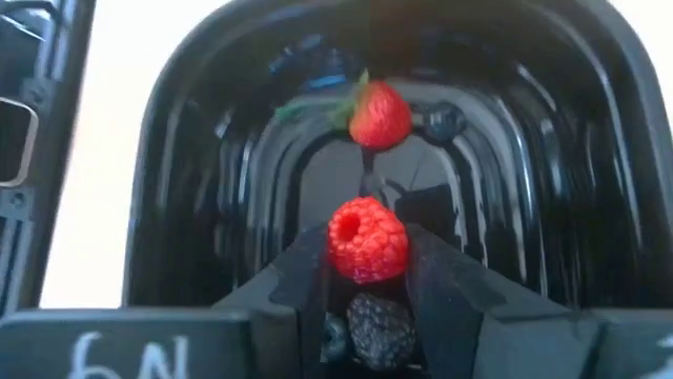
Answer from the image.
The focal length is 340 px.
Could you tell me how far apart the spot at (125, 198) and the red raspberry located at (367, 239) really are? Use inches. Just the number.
6

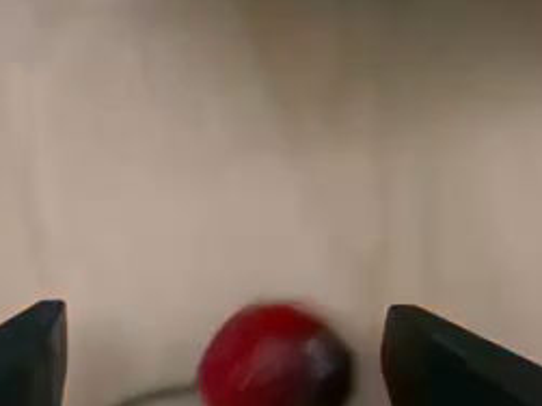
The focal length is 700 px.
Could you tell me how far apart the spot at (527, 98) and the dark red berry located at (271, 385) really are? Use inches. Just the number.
3

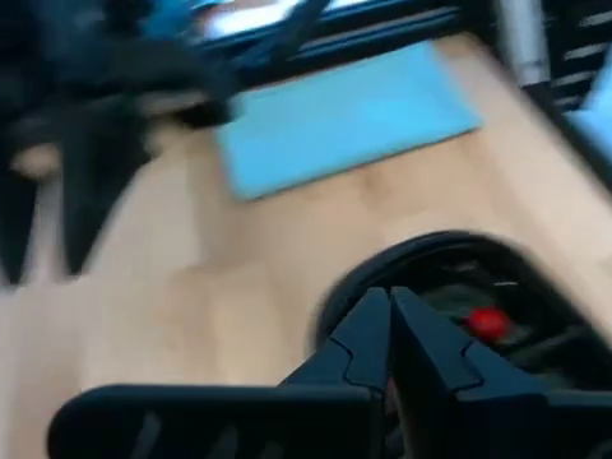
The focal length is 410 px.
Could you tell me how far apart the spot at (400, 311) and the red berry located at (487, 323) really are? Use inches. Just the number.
8

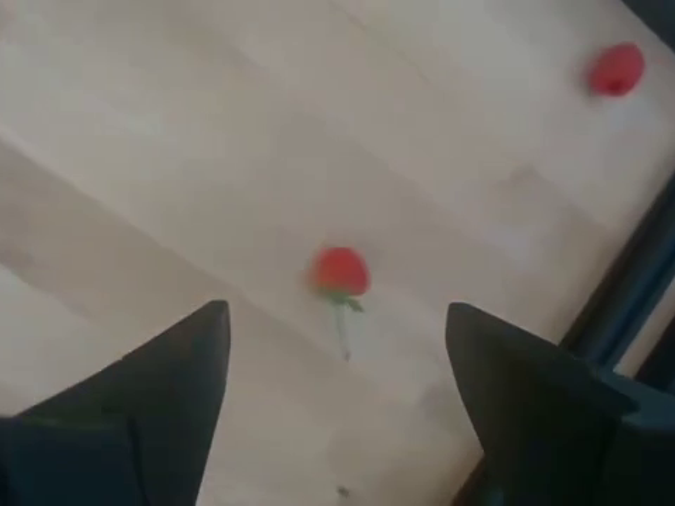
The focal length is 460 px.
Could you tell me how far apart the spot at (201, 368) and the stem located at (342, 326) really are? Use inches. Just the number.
6

